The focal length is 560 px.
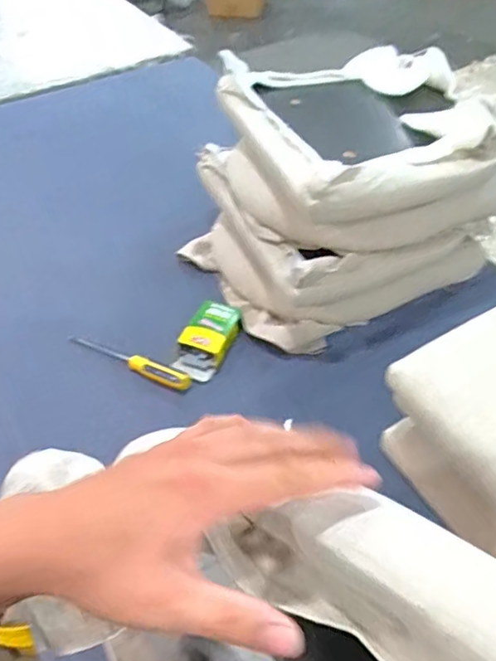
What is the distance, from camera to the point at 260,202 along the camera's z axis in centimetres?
100.6

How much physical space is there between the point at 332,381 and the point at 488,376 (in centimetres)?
32.2

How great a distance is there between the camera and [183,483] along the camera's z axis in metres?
0.302

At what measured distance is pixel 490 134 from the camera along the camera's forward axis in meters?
0.872

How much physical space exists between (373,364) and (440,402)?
0.275 meters

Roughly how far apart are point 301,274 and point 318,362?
17.7 cm

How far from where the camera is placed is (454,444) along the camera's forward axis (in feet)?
2.138

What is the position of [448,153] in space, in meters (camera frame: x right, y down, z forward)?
(0.324, -0.286, 0.891)

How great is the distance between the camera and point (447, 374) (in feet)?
2.304

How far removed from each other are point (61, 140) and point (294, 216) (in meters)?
0.871

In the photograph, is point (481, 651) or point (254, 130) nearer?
point (481, 651)

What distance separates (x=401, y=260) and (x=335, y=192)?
0.740 feet

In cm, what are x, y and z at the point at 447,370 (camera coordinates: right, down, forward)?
(25.2, 5.0, 70.6)

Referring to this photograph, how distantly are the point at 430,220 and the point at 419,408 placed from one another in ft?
1.281

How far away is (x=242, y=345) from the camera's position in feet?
3.292

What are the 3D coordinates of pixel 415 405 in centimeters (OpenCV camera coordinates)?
(20.9, 9.4, 70.2)

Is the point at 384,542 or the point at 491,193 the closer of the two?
the point at 384,542

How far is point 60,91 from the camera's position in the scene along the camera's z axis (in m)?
1.721

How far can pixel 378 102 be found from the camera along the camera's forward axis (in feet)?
3.481

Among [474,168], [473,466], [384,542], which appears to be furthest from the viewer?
[474,168]

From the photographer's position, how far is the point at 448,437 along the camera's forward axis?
658mm

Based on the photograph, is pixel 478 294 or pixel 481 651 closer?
pixel 481 651

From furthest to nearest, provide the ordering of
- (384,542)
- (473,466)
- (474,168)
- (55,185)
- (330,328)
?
(55,185) → (330,328) → (474,168) → (473,466) → (384,542)
